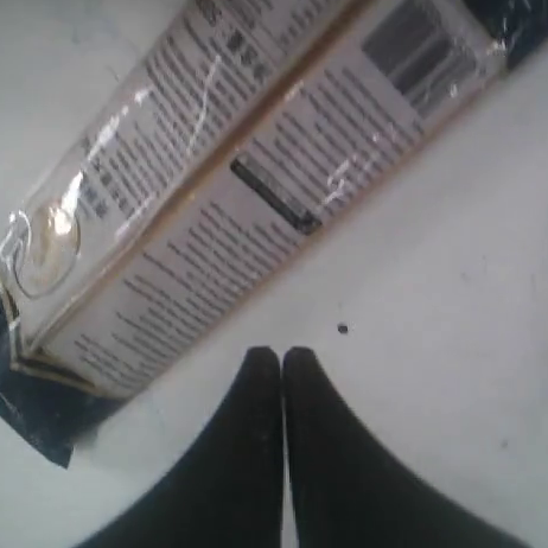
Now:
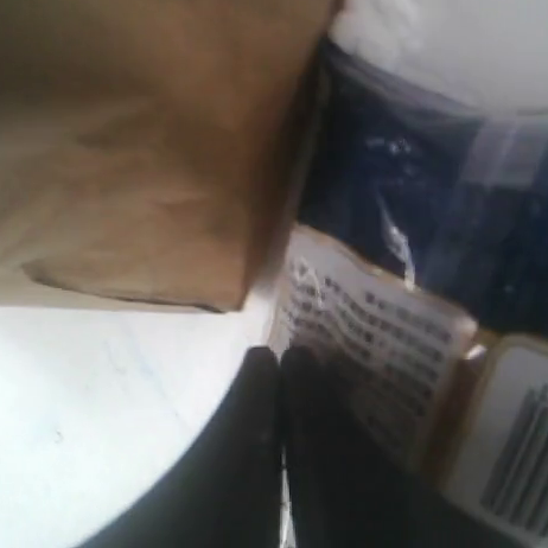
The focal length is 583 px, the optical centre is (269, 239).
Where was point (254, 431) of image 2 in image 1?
on the gripper
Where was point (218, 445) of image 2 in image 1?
on the gripper
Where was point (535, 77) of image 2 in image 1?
out of view
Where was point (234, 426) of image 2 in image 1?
on the gripper
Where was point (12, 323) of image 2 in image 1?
[17, 96]
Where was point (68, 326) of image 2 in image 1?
[84, 73]
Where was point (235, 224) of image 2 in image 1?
out of view
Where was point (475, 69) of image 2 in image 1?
out of view
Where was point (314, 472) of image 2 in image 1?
on the gripper
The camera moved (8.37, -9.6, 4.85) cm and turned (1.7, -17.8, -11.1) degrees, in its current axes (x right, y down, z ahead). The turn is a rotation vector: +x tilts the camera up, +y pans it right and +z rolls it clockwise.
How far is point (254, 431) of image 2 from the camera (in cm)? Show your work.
Match in image 1: it moves with the camera, so can't triangulate
Depth ≈ 8.6 cm
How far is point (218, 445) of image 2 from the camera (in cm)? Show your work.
Match in image 1: it moves with the camera, so can't triangulate
Depth ≈ 8.2 cm
